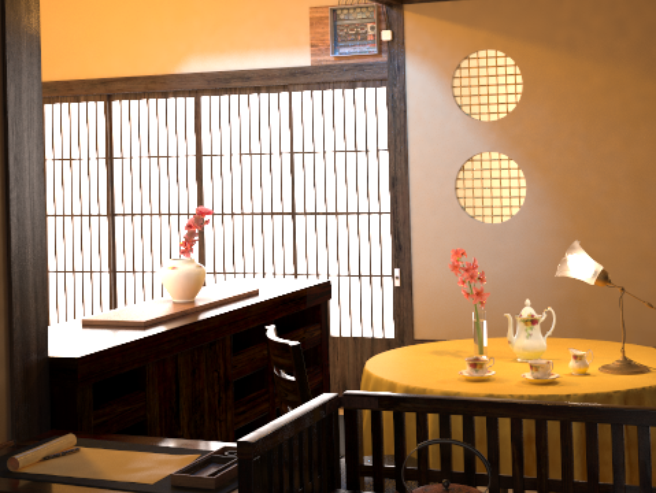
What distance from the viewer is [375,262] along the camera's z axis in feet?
30.4

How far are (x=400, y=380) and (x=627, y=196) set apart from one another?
2627 millimetres

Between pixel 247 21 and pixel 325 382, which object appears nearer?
pixel 325 382

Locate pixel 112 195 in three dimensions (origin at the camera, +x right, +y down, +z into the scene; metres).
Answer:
(-1.44, -0.34, 8.08)

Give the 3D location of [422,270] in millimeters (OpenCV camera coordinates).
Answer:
(560, 137, 7301)

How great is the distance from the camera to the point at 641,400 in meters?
4.50

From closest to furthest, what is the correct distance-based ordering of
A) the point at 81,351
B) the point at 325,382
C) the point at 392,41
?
1. the point at 81,351
2. the point at 325,382
3. the point at 392,41

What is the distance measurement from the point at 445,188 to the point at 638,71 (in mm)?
1290

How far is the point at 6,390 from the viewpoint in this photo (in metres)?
3.62

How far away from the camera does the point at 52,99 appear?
816cm

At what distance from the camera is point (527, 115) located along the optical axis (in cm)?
699

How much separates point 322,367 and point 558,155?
2107mm

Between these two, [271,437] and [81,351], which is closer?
[271,437]

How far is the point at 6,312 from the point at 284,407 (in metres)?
1.12

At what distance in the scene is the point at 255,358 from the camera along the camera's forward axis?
504 centimetres

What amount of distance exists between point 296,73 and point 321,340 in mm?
2315

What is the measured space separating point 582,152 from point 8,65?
4.10m

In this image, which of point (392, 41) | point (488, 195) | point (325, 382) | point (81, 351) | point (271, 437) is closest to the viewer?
point (271, 437)

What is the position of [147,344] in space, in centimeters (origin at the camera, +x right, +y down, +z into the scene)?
(-62, 33, 416)

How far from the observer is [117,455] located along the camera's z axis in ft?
10.9

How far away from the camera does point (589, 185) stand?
6902 mm

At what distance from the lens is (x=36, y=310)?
3.73m
